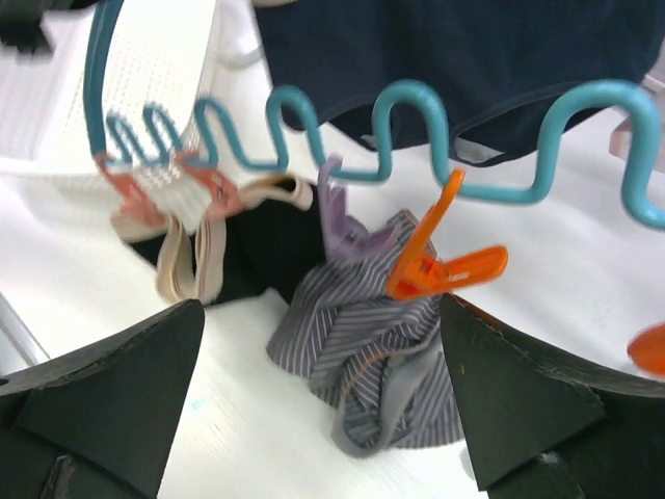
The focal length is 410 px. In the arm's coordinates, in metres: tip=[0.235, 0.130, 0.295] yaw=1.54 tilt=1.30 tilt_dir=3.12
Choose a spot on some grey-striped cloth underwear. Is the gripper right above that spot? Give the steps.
Grey-striped cloth underwear: pixel (366, 348)
Where the gripper would land: (338, 384)
Offset right in the picture ≈ 0.025 m
Offset up in the picture ≈ 0.026 m
Picture right, in the arm's axes = (cos(yaw), sin(yaw)) = (cos(1.54), sin(1.54)) = (0.031, 1.000)
Picture up, in the arm's axes = (-sin(yaw), cos(yaw)) = (-1.000, 0.031)
Move = offset right * picture right + offset up * picture up = 0.025 * (0.031, 1.000) + 0.026 * (-1.000, 0.031) = (-0.025, 0.026) m
Target = tip + move = (0.235, 0.130) + (-0.025, 0.026) = (0.210, 0.156) m
Length of the move = sqrt((-0.025)^2 + 0.026^2) = 0.036 m
Lined up (within 0.02 m)? 0.036 >= 0.02, so no
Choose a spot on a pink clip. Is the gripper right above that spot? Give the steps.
Pink clip: pixel (135, 197)
Where the gripper would land: (338, 384)
Offset right in the picture ≈ -0.151 m
Offset up in the picture ≈ 0.124 m
Picture right, in the arm's axes = (cos(yaw), sin(yaw)) = (cos(1.54), sin(1.54)) = (0.031, 1.000)
Picture up, in the arm's axes = (-sin(yaw), cos(yaw)) = (-1.000, 0.031)
Move = offset right * picture right + offset up * picture up = -0.151 * (0.031, 1.000) + 0.124 * (-1.000, 0.031) = (-0.129, -0.147) m
Target = tip + move = (0.235, 0.130) + (-0.129, -0.147) = (0.106, -0.017) m
Length of the move = sqrt((-0.129)^2 + (-0.147)^2) = 0.196 m
Lined up (within 0.02 m)? 0.196 >= 0.02, so no
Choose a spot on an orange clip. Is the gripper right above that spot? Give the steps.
Orange clip: pixel (224, 200)
Where the gripper would land: (338, 384)
Offset right in the picture ≈ -0.063 m
Offset up in the picture ≈ 0.088 m
Picture right, in the arm's axes = (cos(yaw), sin(yaw)) = (cos(1.54), sin(1.54)) = (0.031, 1.000)
Picture up, in the arm's axes = (-sin(yaw), cos(yaw)) = (-1.000, 0.031)
Move = offset right * picture right + offset up * picture up = -0.063 * (0.031, 1.000) + 0.088 * (-1.000, 0.031) = (-0.090, -0.060) m
Target = tip + move = (0.235, 0.130) + (-0.090, -0.060) = (0.145, 0.070) m
Length of the move = sqrt((-0.090)^2 + (-0.060)^2) = 0.108 m
Lined up (within 0.02 m)? 0.108 >= 0.02, so no
